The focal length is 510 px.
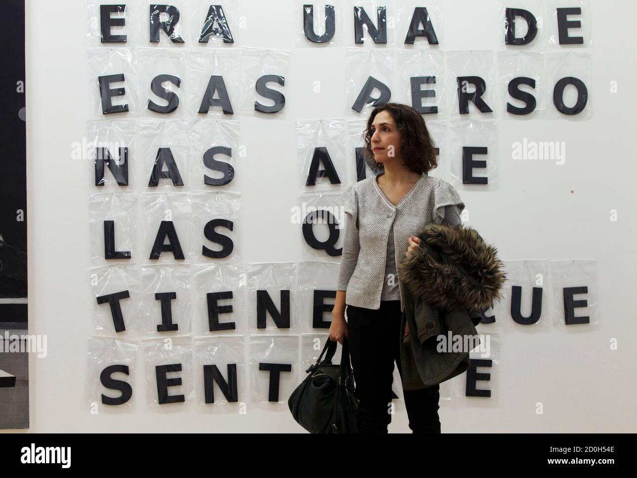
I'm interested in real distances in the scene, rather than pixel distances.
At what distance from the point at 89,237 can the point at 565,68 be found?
7.98ft

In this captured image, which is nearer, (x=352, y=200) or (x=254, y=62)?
(x=352, y=200)

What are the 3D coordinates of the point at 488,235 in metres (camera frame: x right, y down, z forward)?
(0.82, -0.02, 2.45)

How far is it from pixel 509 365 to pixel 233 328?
1340mm

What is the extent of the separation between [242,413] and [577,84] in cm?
226

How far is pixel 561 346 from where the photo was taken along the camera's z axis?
2.47 meters

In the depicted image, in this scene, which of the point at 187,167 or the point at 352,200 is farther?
the point at 187,167

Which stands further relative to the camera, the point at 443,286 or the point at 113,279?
the point at 113,279

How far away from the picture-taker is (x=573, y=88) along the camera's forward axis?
2.47m

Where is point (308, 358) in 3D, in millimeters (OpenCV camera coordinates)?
(-48, 570, 2428)

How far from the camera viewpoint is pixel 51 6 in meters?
2.42

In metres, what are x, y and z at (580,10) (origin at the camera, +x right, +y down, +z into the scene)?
(1.27, -1.11, 2.47)

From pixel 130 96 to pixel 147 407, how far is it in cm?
149

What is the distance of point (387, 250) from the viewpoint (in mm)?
1822

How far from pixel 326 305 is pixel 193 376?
72cm

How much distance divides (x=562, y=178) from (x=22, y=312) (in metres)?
2.66

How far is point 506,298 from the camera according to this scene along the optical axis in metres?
2.45

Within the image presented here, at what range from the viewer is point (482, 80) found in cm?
244

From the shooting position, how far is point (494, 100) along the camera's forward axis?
2.46 m

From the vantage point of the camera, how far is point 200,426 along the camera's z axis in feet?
7.98

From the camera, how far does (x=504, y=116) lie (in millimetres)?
2455
